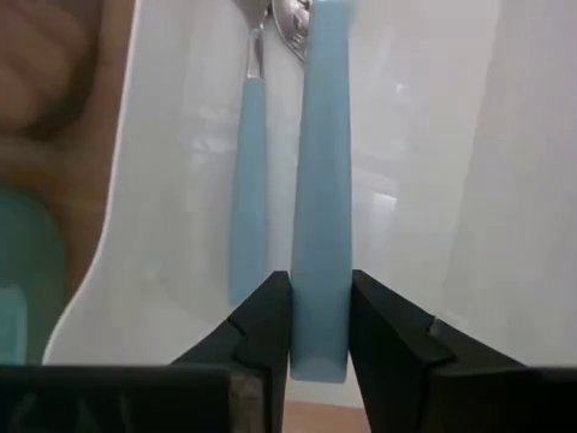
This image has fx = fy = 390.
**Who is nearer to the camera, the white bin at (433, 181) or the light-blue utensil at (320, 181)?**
The light-blue utensil.

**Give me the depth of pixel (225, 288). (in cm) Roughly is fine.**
About 16cm.

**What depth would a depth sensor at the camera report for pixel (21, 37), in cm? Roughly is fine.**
About 13cm.

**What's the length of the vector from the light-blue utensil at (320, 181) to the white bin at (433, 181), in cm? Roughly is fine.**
About 8cm.

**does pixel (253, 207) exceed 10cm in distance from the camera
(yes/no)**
Yes.

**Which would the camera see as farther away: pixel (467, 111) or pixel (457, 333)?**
Pixel (467, 111).

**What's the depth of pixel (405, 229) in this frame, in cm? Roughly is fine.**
About 17cm.

